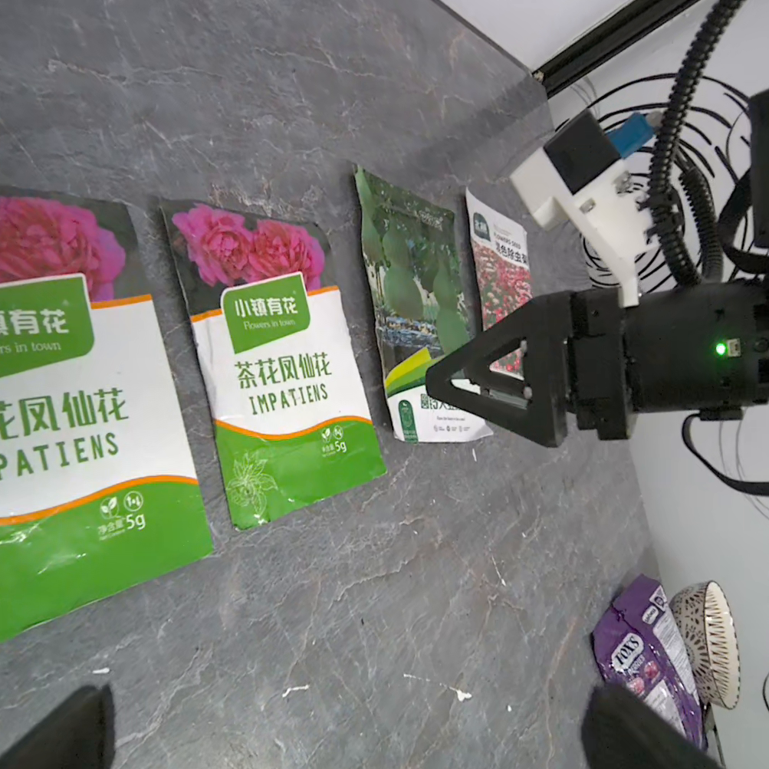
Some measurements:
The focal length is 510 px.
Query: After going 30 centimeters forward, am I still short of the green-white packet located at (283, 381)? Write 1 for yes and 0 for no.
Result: 0
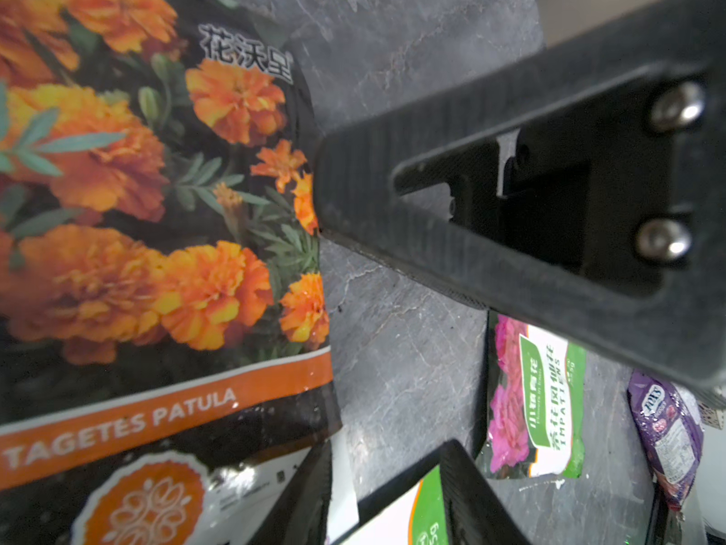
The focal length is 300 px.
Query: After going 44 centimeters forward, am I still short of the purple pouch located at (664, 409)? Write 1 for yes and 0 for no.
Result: 0
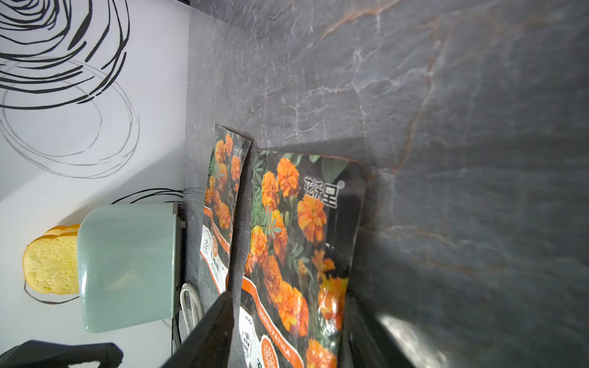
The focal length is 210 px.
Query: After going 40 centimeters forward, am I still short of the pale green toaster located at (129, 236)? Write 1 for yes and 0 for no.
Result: 0
